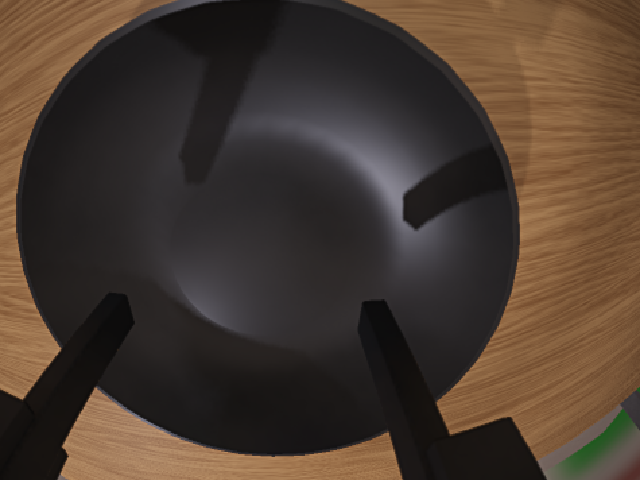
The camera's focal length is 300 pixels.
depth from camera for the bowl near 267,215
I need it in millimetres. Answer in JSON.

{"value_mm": 110}

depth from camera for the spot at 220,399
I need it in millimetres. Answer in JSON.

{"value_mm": 129}

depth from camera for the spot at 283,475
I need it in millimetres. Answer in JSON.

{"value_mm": 207}

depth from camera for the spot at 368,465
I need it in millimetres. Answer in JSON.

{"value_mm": 208}

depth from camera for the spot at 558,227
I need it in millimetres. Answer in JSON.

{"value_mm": 131}

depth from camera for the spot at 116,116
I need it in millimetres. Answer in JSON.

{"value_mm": 74}

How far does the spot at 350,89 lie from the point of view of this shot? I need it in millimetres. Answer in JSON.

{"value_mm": 80}

